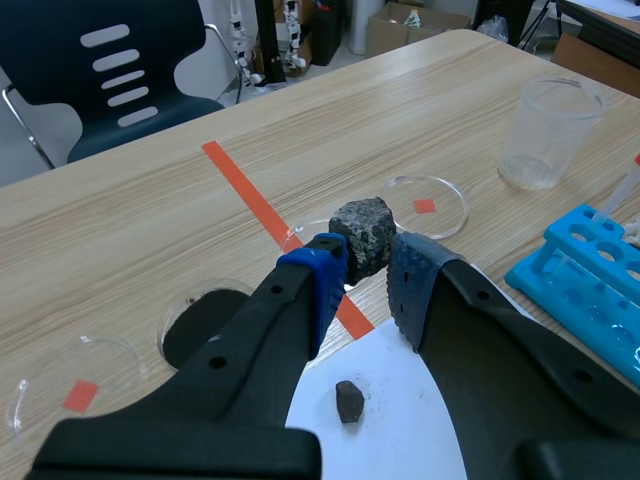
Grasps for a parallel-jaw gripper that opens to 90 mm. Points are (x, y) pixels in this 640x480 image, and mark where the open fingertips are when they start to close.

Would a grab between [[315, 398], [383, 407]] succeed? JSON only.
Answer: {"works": true}

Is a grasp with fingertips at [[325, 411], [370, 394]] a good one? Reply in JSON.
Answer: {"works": true}

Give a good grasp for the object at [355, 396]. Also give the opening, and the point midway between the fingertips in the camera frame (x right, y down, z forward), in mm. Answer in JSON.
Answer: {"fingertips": [[320, 402], [378, 402]], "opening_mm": 41, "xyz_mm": [18, 111, 280]}

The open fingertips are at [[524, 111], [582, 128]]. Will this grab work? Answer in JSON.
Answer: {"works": false, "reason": "too_narrow"}

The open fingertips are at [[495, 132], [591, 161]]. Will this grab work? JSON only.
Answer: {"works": false, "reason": "slips"}

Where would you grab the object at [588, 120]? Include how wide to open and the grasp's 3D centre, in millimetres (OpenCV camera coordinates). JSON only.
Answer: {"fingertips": [[509, 107], [599, 133]], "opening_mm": 90, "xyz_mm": [237, -132, 404]}

